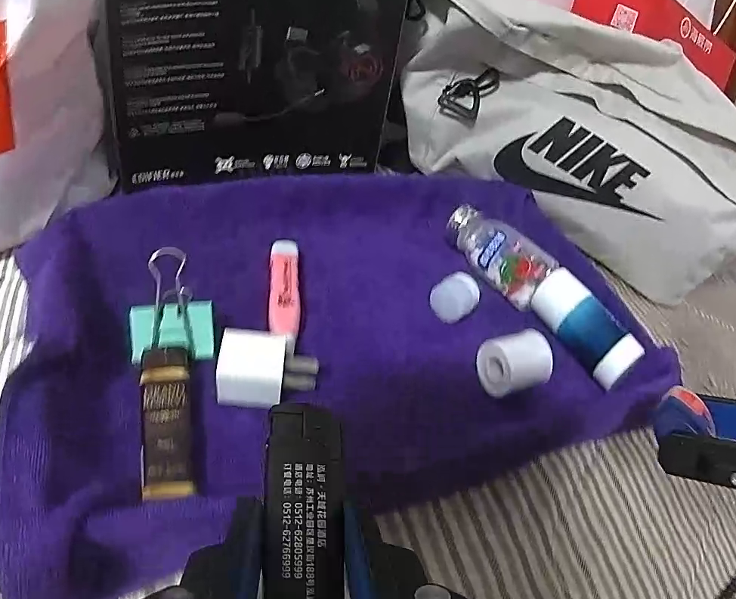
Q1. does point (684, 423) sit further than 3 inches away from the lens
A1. Yes

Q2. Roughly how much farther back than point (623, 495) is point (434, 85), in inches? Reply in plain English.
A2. Along the optical axis, point (434, 85) is offset behind point (623, 495) by 6 inches.

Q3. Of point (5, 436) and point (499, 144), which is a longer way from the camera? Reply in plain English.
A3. Between point (5, 436) and point (499, 144), the object deeper in the scene is point (499, 144).

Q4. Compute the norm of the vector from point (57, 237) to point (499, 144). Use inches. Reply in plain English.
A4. The Euclidean distance from point (57, 237) to point (499, 144) measures 13 inches.

